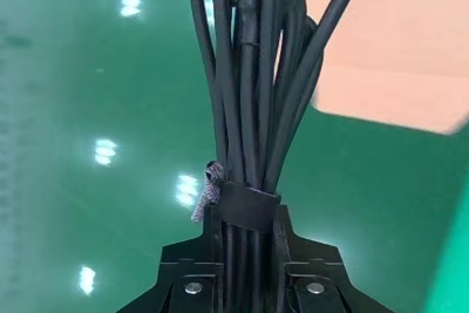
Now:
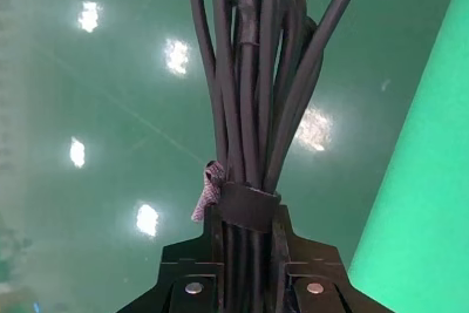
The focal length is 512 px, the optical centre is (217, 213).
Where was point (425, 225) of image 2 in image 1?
out of view
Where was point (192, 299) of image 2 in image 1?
on the gripper
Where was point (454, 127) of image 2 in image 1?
out of view
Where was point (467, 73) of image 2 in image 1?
out of view
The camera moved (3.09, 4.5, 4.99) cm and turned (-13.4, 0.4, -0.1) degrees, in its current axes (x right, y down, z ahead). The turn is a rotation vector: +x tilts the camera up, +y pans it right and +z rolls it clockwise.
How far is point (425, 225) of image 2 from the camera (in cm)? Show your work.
Match in image 1: out of view, so can't triangulate
Depth by eye ≈ 41.8 cm
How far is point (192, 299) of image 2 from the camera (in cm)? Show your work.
Match in image 1: it moves with the camera, so can't triangulate
Depth by eye ≈ 11.9 cm
